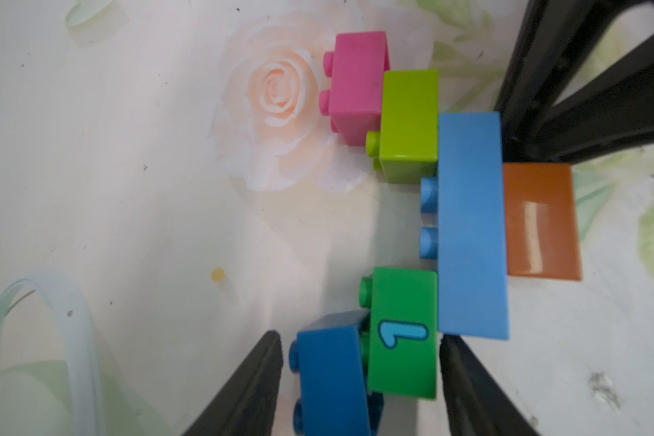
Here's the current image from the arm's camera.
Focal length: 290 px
Input: How wide must the gripper open to fit around the dark green brick at (402, 332) in cm?
Output: approx. 1.9 cm
Input: If you stretched a string from the dark green brick at (402, 332) straight to the dark blue brick at (332, 382), how long would it be in cm?
Output: approx. 2.6 cm
Input: Quick one: depth of the dark blue brick at (332, 382) in cm?
Output: approx. 8.8 cm
